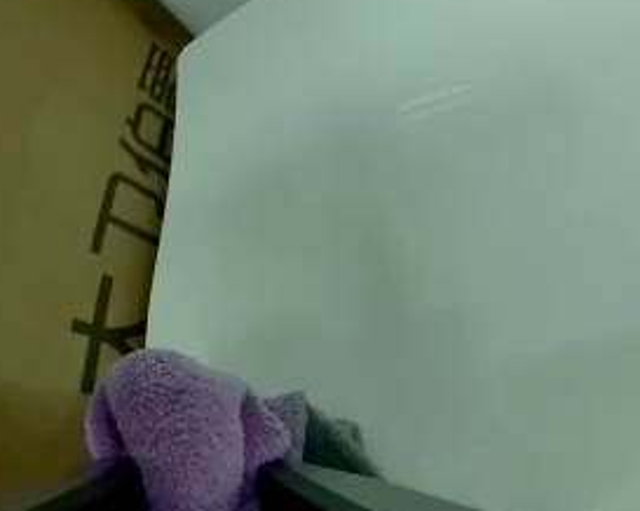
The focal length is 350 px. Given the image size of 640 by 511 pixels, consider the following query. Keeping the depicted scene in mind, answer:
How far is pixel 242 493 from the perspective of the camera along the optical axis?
0.080m

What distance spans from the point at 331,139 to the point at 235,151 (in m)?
0.069

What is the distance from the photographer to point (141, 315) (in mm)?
224

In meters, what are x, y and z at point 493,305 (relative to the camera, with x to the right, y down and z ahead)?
(0.072, 0.019, 0.147)

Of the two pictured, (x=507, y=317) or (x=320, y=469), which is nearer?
(x=320, y=469)

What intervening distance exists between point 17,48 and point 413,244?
0.923 ft

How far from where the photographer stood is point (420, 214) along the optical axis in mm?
172

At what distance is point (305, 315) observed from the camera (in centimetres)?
17.4

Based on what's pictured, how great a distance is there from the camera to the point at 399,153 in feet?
0.610

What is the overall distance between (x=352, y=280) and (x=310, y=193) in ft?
0.185

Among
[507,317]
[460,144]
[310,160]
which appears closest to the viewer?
[507,317]

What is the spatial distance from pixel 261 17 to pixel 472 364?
11.09 inches

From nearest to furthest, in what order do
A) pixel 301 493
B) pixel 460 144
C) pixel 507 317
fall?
pixel 301 493 < pixel 507 317 < pixel 460 144

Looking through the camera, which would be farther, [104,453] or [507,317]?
[507,317]

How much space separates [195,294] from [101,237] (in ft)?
0.268

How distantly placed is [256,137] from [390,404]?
0.177 m

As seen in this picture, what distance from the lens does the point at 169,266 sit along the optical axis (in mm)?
219

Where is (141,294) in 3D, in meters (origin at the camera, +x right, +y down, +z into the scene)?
(-0.125, 0.027, 0.229)

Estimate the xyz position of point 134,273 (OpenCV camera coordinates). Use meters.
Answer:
(-0.130, 0.011, 0.229)

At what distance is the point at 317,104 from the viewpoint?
0.217 meters

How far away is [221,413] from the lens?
0.084m

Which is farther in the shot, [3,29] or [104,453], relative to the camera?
[3,29]

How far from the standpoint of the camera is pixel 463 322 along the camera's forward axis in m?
0.149
